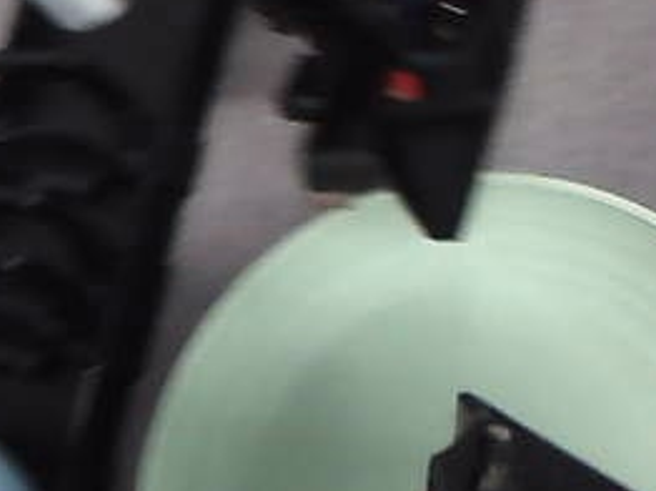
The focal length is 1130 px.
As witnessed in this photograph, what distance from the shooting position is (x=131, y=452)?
44.3cm

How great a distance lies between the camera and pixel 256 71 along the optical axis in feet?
1.535

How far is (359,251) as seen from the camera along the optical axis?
1.356 ft

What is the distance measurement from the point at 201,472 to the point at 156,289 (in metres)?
0.073

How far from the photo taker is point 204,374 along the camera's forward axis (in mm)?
432

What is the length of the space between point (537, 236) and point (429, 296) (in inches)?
1.68

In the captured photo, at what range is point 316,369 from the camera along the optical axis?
0.414m

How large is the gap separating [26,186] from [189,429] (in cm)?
11.1

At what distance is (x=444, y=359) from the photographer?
392 mm

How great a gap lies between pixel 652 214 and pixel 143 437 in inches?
8.22

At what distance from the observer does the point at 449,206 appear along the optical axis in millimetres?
312

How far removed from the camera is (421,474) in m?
0.385

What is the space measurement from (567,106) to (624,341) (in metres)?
0.084

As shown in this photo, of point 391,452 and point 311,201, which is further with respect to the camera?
point 311,201

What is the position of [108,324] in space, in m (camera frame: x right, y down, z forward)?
(-0.084, 0.031, 0.432)

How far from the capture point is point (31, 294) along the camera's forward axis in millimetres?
424

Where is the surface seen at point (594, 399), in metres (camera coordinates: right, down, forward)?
(0.081, 0.047, 0.365)

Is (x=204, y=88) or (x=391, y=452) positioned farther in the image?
(x=204, y=88)

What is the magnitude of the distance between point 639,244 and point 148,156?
0.604 feet

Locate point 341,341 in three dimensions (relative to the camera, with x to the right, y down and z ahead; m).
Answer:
(0.005, 0.034, 0.411)

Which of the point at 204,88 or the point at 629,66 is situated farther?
the point at 204,88
